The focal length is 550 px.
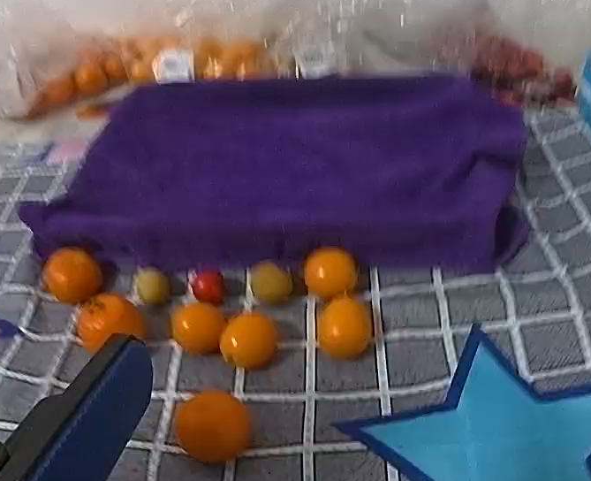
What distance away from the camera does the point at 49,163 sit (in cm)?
51.5

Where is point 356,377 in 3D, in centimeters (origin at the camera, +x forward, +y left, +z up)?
(31.5, -3.4, -8.2)

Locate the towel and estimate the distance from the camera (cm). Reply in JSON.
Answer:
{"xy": [285, 168], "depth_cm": 46.3}

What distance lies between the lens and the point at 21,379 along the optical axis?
32.7 cm

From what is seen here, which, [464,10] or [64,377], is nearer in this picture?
[64,377]

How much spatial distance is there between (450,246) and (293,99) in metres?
0.241

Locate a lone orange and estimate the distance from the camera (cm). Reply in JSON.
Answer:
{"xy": [212, 426], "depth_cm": 27.3}

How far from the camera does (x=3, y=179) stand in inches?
19.95

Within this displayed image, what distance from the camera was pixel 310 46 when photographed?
537 mm

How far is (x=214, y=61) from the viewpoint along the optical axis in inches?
22.06

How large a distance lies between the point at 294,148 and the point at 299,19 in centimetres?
16.0

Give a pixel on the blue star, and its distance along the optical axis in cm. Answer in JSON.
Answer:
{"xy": [497, 460], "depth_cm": 25.8}

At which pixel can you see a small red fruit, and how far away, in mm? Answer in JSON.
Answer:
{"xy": [206, 285], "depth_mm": 360}

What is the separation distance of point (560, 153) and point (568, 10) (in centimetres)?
20.2

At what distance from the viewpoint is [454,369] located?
30.6cm

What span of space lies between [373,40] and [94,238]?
0.324m

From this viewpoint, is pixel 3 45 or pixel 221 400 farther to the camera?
pixel 3 45

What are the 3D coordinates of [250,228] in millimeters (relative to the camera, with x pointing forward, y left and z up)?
(369, 31, 8)

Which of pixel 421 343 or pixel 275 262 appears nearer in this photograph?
pixel 421 343

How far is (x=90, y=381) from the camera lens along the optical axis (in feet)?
0.320

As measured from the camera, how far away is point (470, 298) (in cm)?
33.7
